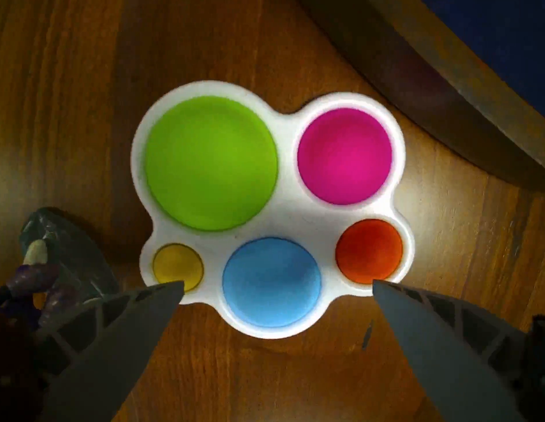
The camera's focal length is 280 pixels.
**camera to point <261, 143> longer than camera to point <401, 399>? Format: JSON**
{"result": false}

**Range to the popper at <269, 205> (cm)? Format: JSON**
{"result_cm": 12.8}

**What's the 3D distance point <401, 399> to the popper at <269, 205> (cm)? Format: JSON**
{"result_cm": 15.0}

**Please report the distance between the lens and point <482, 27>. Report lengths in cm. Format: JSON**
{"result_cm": 10.6}

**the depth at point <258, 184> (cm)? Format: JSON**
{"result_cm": 12.6}

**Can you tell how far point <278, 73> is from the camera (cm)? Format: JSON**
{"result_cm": 12.3}

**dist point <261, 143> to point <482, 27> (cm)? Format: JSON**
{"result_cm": 11.6}

